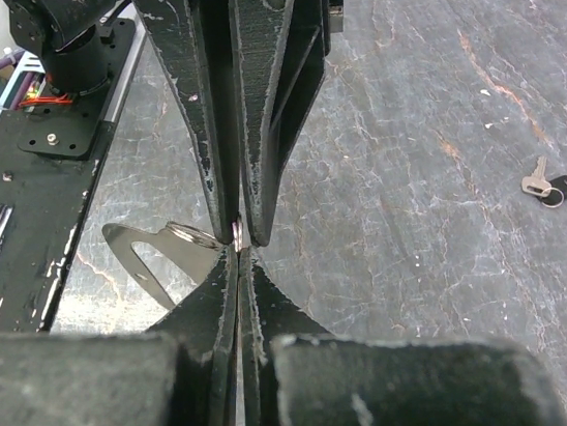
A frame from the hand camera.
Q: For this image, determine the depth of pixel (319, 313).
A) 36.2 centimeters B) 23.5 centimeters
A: A)
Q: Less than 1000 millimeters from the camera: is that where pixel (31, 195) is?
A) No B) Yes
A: B)
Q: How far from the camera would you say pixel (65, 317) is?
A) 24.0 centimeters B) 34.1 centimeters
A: B)
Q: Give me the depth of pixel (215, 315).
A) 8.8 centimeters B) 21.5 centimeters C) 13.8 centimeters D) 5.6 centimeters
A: A)
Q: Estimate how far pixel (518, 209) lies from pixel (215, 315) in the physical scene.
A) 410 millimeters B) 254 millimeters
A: A)
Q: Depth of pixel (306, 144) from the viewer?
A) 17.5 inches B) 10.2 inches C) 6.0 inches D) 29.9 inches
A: A)
